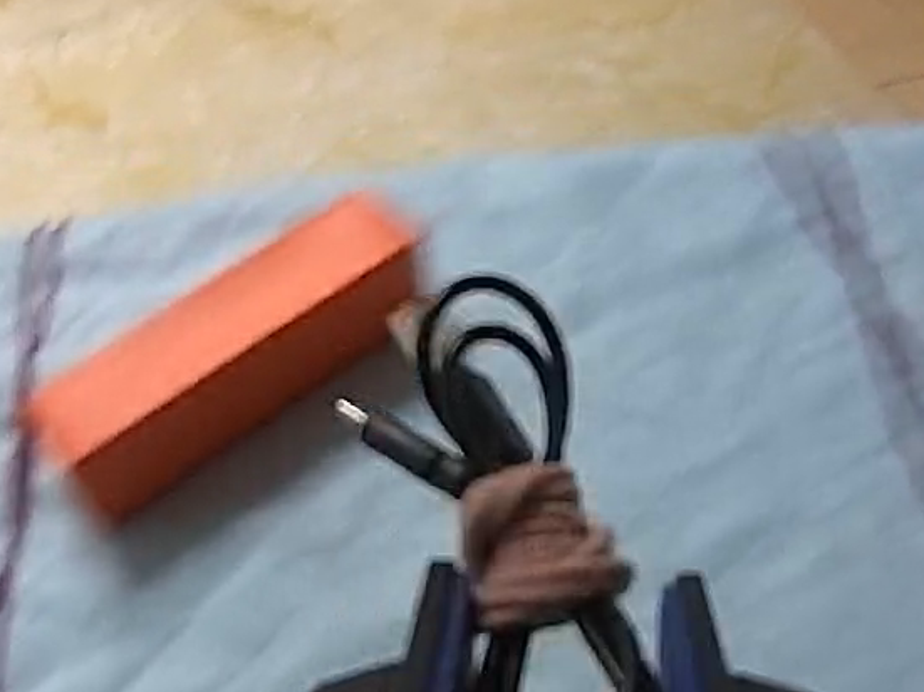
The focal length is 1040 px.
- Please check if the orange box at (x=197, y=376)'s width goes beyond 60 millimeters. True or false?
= False
